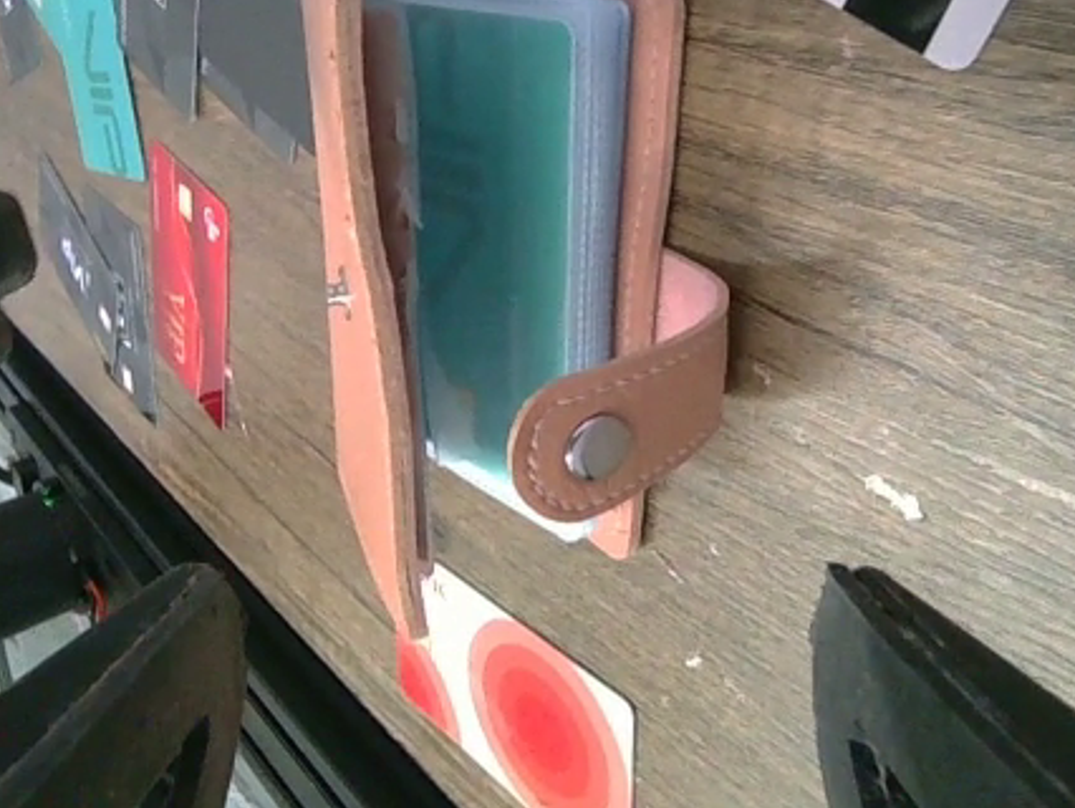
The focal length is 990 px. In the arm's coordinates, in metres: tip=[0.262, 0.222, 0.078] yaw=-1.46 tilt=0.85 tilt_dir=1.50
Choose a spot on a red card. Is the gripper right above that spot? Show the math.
Red card: pixel (190, 215)
Where the gripper would land: (888, 419)
Gap right in the image ≈ -0.230 m
Gap up in the image ≈ -0.014 m, ignoring height (the point only appears above the landing spot because of the viewpoint)
Image right, in the arm's axes = (cos(yaw), sin(yaw)) = (cos(-1.46), sin(-1.46)) = (0.111, -0.994)
Image up, in the arm's axes = (-sin(yaw), cos(yaw)) = (0.994, 0.111)
Move = gap right * image right + gap up * image up = -0.230 * (0.111, -0.994) + (-0.014) * (0.994, 0.111) = (-0.039, 0.227) m
New position = tip + move = (0.262, 0.222) + (-0.039, 0.227) = (0.223, 0.449) m
Length of the move = sqrt((-0.039)^2 + 0.227^2) = 0.230 m
Lined up (within 0.02 m)? 0.230 >= 0.02, so no
